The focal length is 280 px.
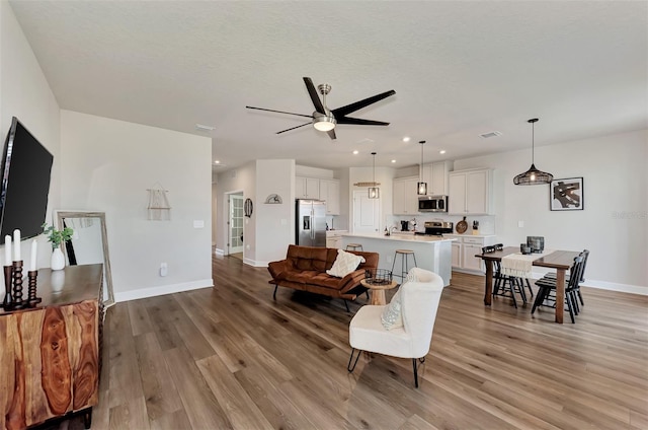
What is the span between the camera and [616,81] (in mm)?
2896

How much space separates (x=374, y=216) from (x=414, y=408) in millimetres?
6205

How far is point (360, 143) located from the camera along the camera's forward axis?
17.7ft

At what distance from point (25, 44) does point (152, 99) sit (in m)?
1.20

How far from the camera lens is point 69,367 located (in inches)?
67.3

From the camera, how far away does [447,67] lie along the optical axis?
2635 mm

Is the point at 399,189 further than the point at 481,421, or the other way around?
the point at 399,189

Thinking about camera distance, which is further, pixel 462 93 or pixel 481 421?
pixel 462 93

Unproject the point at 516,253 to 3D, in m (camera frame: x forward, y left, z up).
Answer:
(4.27, -2.99, -0.59)

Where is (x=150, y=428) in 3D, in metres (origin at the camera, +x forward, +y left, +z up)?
(1.76, 1.11, -1.36)

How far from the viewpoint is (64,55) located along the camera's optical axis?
8.03 ft

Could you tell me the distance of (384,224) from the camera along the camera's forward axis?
26.2ft

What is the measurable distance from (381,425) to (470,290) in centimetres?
383

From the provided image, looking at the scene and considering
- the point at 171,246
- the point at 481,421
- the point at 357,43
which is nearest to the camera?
the point at 481,421

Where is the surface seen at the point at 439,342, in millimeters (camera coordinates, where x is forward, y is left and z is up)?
(2926, -1232, -1350)

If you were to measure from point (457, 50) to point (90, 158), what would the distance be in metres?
4.82

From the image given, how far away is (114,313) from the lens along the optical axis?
3.69 m

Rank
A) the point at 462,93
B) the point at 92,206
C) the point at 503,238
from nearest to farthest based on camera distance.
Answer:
1. the point at 462,93
2. the point at 92,206
3. the point at 503,238

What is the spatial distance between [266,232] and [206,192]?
6.96 ft

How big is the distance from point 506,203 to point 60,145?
8022mm

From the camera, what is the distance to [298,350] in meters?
2.74

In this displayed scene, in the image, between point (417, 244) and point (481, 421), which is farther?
point (417, 244)

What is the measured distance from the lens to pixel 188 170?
484 cm
